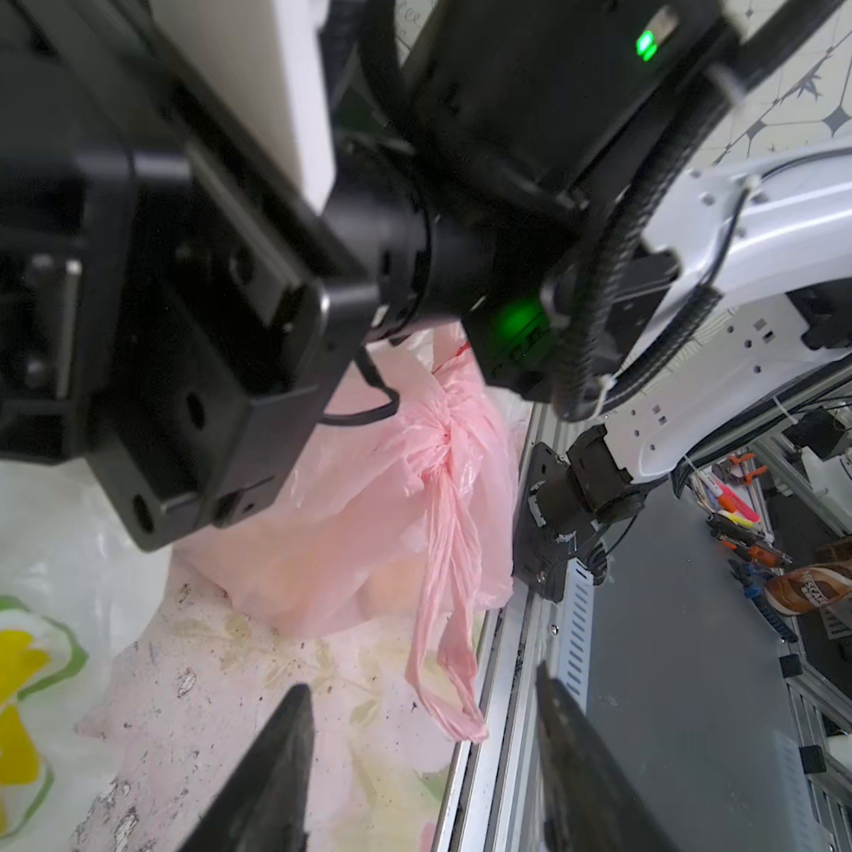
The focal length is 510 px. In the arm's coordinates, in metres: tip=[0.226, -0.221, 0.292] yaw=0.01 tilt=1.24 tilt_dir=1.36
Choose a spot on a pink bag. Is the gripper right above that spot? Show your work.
Pink bag: at (363, 500)
Where the gripper would land: (151, 824)
Gap right in the picture: about 0.040 m
Gap up in the picture: about 0.128 m
Picture right, in the arm's axes = (cos(yaw), sin(yaw)) = (cos(0.01), sin(0.01)) = (1.000, 0.010)
Picture up, in the arm's axes = (-sin(yaw), cos(yaw)) = (-0.010, 1.000)
Move = gap right * picture right + gap up * picture up = 0.040 * (1.000, 0.010) + 0.128 * (-0.010, 1.000) = (0.039, 0.128) m
New position = tip + move = (0.226, -0.221) + (0.039, 0.128) = (0.265, -0.093) m
Distance to move = sqrt(0.039^2 + 0.128^2) = 0.134 m
Lined up (within 0.02 m)? 0.134 >= 0.02, so no
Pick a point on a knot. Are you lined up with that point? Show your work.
Knot: at (442, 436)
Where the gripper would land: (151, 824)
Gap right in the picture: about 0.066 m
Gap up in the picture: about 0.153 m
Picture right, in the arm's axes = (cos(yaw), sin(yaw)) = (cos(0.01), sin(0.01)) = (1.000, 0.010)
Picture up, in the arm's axes = (-sin(yaw), cos(yaw)) = (-0.010, 1.000)
Move = gap right * picture right + gap up * picture up = 0.066 * (1.000, 0.010) + 0.153 * (-0.010, 1.000) = (0.064, 0.154) m
New position = tip + move = (0.226, -0.221) + (0.064, 0.154) = (0.290, -0.067) m
Distance to move = sqrt(0.064^2 + 0.154^2) = 0.167 m
Lined up (within 0.02 m)? 0.167 >= 0.02, so no
